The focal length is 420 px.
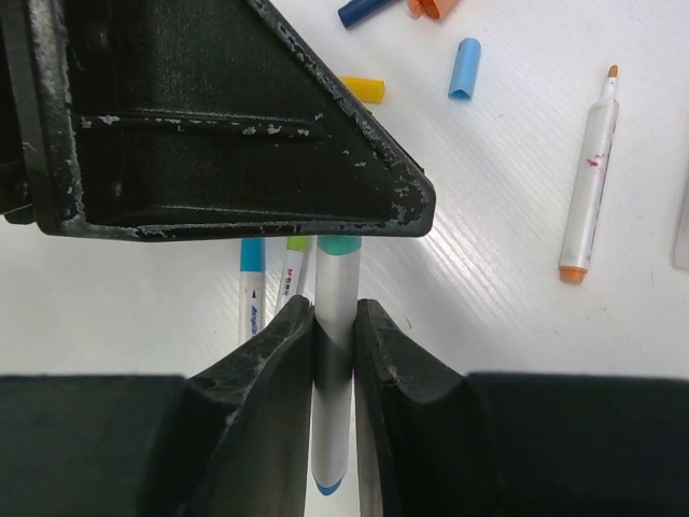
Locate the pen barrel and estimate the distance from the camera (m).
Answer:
[336,282], 0.127 m

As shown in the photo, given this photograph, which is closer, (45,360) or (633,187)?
(633,187)

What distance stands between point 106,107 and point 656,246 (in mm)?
237

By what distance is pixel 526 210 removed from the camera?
0.221 metres

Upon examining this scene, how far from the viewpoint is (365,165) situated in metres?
0.098

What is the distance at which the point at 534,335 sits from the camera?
21.4 centimetres

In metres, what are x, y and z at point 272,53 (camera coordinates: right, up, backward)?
(-0.014, 0.042, -0.087)

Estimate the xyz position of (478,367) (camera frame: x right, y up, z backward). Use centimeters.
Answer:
(7.1, -5.8, -21.9)

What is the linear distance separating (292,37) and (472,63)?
6.70 inches

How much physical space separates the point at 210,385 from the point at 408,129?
0.658 ft

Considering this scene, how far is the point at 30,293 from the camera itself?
0.285 metres

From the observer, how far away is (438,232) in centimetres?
23.0

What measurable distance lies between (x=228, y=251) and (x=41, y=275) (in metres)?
0.140

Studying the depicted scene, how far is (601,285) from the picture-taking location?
0.687ft

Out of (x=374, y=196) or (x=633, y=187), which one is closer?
(x=374, y=196)

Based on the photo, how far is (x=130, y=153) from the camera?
88mm

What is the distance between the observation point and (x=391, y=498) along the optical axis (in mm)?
63

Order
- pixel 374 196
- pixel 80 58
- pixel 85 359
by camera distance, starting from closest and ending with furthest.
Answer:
pixel 80 58
pixel 374 196
pixel 85 359
